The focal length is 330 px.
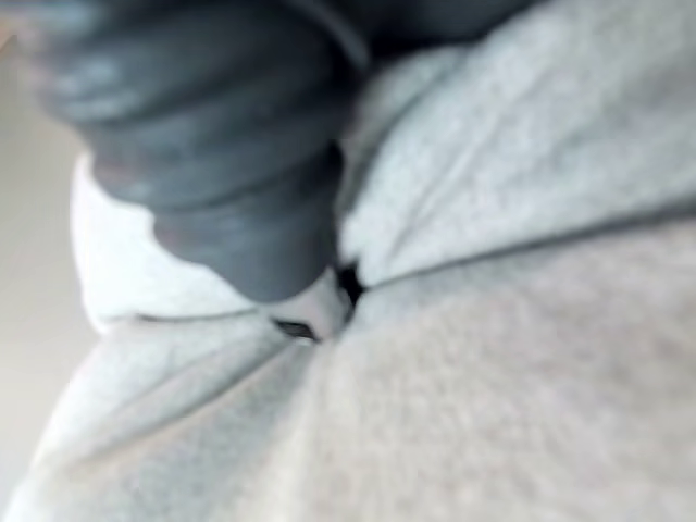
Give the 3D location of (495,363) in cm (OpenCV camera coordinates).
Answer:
(3.3, 1.9, 6.9)

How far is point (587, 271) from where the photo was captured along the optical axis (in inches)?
2.77

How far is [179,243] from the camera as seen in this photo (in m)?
0.07

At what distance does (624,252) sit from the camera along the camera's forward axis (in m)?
0.07

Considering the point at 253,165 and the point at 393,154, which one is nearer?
the point at 253,165

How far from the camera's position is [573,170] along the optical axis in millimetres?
69

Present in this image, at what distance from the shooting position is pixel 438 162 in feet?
0.24

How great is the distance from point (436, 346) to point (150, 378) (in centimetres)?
8.3

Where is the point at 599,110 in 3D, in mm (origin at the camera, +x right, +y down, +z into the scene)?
(55, -34, 68)

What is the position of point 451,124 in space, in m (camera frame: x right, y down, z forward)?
(0.024, -0.032, 0.070)

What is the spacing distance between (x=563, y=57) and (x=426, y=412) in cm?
7.9

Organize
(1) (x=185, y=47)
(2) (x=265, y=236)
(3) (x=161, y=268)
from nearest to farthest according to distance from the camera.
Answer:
(1) (x=185, y=47) → (2) (x=265, y=236) → (3) (x=161, y=268)

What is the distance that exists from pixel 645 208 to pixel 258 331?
100 mm

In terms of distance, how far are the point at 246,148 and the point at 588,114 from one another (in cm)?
7.1

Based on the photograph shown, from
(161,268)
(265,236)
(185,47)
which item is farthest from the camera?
(161,268)

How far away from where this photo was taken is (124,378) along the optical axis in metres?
0.10

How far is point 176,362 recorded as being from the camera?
98 millimetres

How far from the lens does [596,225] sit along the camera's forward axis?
0.07 metres

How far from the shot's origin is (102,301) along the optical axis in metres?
0.10

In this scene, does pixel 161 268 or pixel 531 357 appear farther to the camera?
pixel 161 268

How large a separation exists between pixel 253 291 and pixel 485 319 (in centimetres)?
5.4
